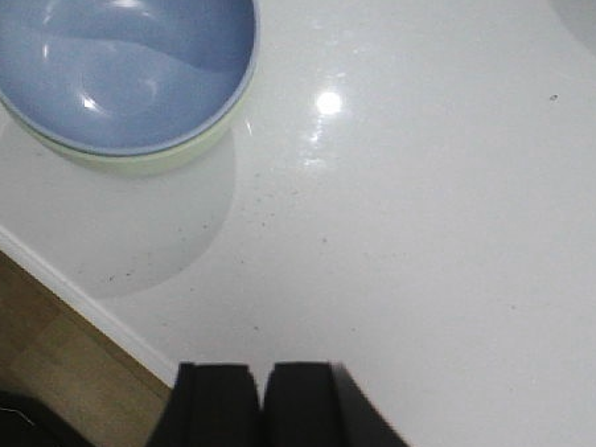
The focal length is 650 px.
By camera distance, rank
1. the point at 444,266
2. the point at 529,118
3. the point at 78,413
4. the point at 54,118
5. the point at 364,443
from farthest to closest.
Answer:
1. the point at 78,413
2. the point at 529,118
3. the point at 444,266
4. the point at 54,118
5. the point at 364,443

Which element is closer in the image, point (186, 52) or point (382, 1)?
point (186, 52)

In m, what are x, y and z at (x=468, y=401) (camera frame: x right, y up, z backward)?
(0.085, -0.089, -0.333)

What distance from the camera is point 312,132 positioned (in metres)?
0.381

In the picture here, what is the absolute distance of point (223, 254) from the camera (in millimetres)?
348

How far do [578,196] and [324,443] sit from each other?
332 millimetres

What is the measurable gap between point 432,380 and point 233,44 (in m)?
0.201

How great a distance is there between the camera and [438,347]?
342 mm

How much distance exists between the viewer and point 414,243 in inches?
14.23

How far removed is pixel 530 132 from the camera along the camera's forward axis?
1.296ft

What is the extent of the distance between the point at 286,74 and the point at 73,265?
0.550 ft

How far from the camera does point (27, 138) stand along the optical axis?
363mm

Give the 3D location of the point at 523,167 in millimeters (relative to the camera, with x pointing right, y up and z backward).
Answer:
(129, 32, -386)

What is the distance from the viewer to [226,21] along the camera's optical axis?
13.61 inches

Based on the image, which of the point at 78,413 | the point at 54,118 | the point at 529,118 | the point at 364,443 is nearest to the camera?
the point at 364,443

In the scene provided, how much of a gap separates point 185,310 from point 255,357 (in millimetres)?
44

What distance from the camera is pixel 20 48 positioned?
32.4 cm

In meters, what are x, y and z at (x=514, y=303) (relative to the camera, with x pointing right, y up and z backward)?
(0.114, -0.042, -0.355)

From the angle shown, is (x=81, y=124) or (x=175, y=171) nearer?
(x=81, y=124)

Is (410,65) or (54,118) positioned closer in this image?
(54,118)

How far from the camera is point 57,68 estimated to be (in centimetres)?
34.2

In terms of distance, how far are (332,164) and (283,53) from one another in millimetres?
80

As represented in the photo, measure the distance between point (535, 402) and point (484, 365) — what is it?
3.0 cm
